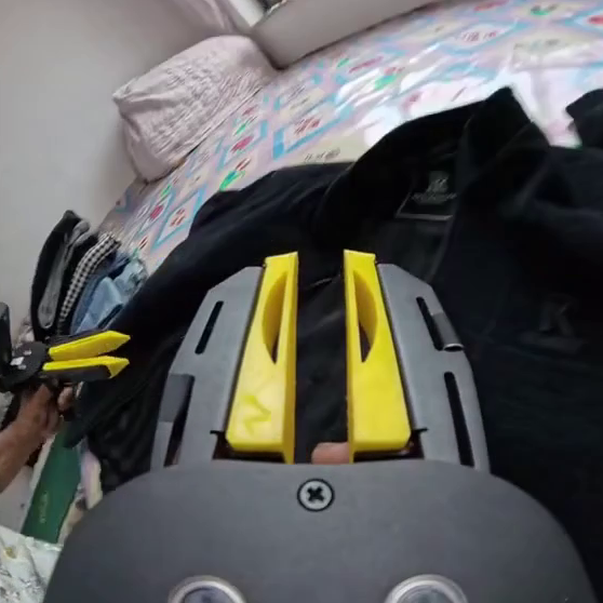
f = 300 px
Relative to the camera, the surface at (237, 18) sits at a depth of 158.1 centimeters.
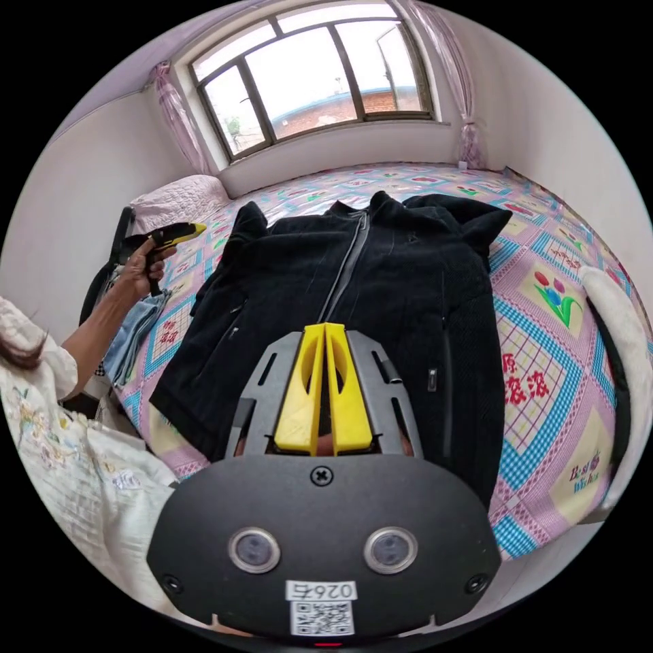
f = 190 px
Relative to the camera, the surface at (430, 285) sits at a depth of 30.1 centimeters.
